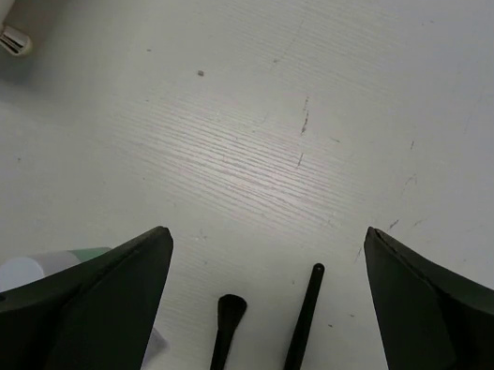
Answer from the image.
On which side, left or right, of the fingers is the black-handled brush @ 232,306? left
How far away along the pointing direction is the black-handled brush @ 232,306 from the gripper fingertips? 4.9 cm
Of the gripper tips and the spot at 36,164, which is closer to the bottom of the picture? the gripper tips
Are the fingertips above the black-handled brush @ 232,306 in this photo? yes
